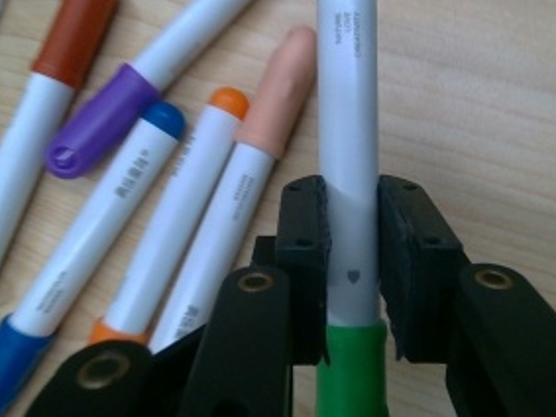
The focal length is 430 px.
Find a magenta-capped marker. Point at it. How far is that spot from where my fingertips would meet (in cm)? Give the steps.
Where the fingertips would meet: pixel (347, 205), depth ≈ 11.2 cm
Magenta-capped marker: pixel (95, 130), depth ≈ 15.0 cm
Ahead = object depth - fingertip depth = 15.0 - 11.2 = 3.8 cm
Right of the fingertips ≈ -8.6 cm
Down from the fingertips ≈ -2.4 cm
Distance = √(ahead² + right² + down²) = √(3.8² + (-8.6)² + (-2.4)²) = 9.7 cm
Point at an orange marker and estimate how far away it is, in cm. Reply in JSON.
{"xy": [61, 65], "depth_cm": 15.5}
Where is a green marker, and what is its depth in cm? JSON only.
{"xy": [350, 378], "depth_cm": 9.4}
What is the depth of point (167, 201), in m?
0.145
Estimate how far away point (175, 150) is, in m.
0.160
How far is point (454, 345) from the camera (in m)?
0.076
